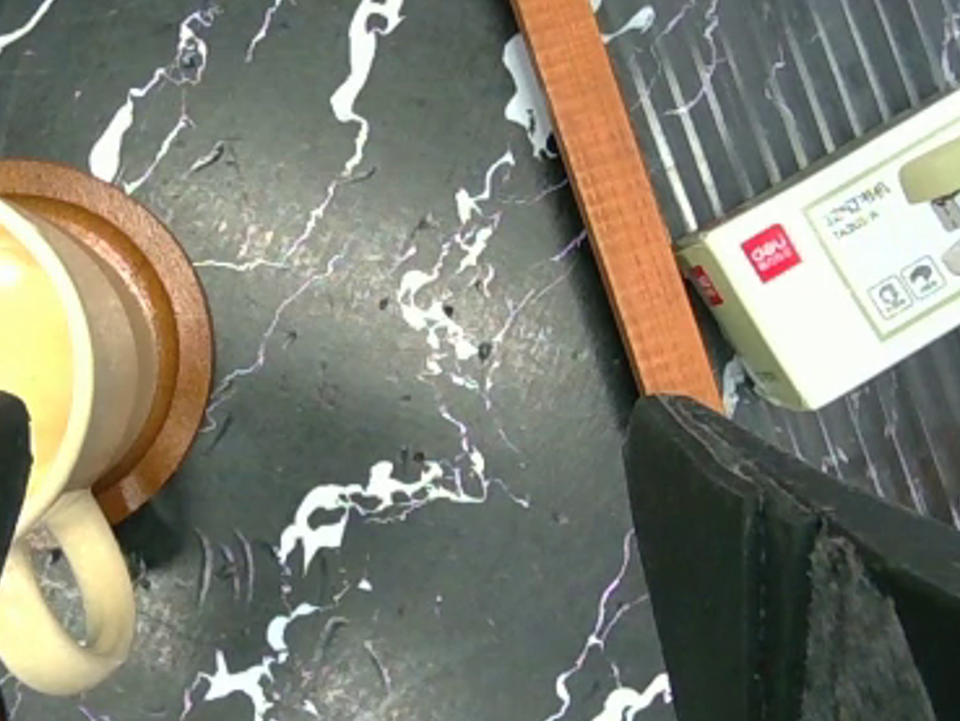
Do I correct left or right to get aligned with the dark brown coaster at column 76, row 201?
left
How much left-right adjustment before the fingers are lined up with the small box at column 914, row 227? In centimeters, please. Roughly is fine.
15 to the right
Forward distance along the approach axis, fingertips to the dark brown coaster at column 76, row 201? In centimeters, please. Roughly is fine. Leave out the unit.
12
